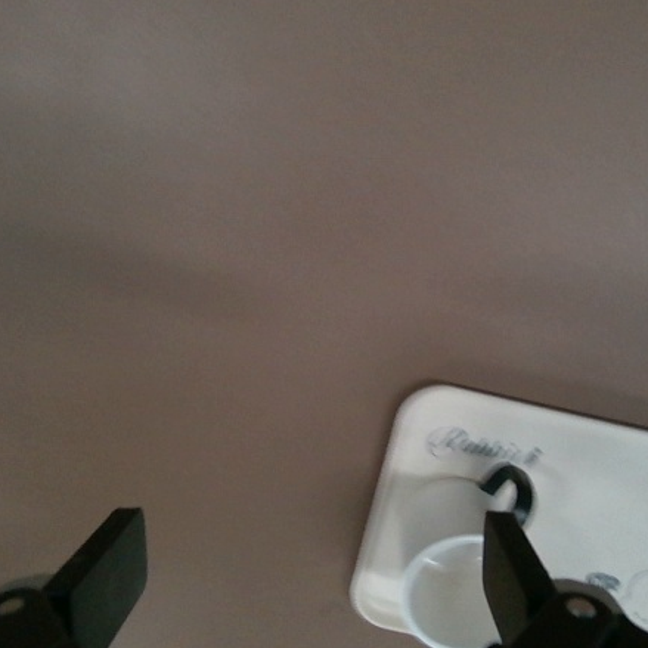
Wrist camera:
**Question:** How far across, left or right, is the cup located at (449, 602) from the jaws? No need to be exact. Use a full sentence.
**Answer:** Lining my fingers up with the cup located at (449, 602) takes a sideways move of 3 in right.

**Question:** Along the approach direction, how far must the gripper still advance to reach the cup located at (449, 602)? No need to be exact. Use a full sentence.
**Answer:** Counting only the direction the gripper points, the cup located at (449, 602) is ahead of the jaw tips by 9 in.

